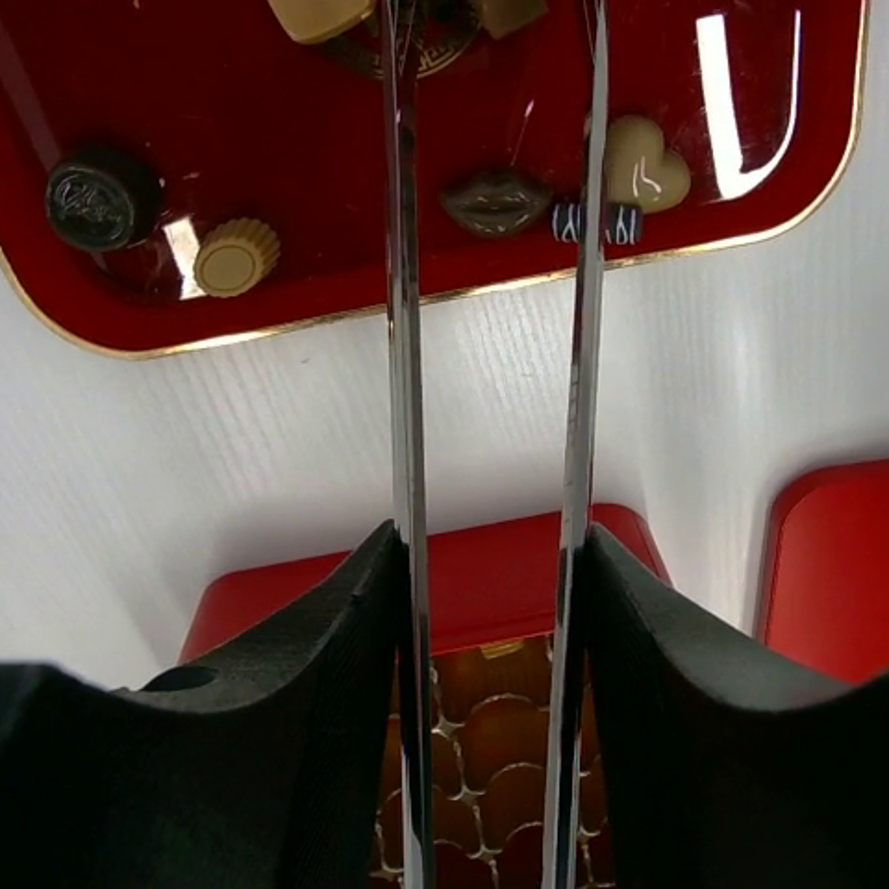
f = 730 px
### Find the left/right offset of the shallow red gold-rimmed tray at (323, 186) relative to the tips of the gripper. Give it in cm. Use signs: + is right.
-5.0

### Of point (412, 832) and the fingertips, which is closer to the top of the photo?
the fingertips

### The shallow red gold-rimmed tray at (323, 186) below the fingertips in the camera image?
no

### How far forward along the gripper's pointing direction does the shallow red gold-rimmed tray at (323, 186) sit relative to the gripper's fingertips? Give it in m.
0.114

